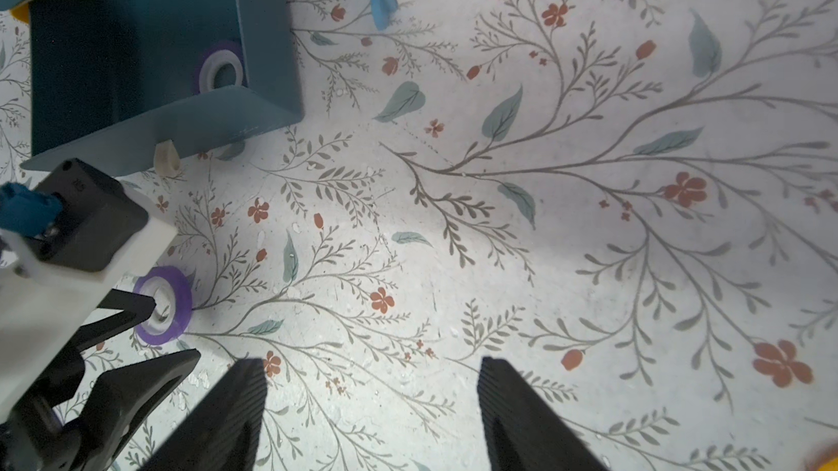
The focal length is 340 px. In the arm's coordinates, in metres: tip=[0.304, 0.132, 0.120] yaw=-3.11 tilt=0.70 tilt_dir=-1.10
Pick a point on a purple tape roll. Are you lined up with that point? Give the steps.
Purple tape roll: pixel (164, 283)
Where the gripper would land, going straight down: (436, 309)
Error right in the picture ~ -0.200 m
Error up in the picture ~ 0.004 m
Picture right, in the arm's axes = (cos(yaw), sin(yaw)) = (cos(-3.11), sin(-3.11)) = (-1.000, -0.032)
Picture up, in the arm's axes = (-sin(yaw), cos(yaw)) = (0.032, -1.000)
Move = error right * picture right + error up * picture up = -0.200 * (-1.000, -0.032) + 0.004 * (0.032, -1.000) = (0.200, 0.002) m
Target = tip + move = (0.304, 0.132) + (0.200, 0.002) = (0.504, 0.134) m
Length of the move = sqrt(0.200**2 + 0.002**2) = 0.200 m
Lined up (within 0.02 m)? 0.200 >= 0.02, so no
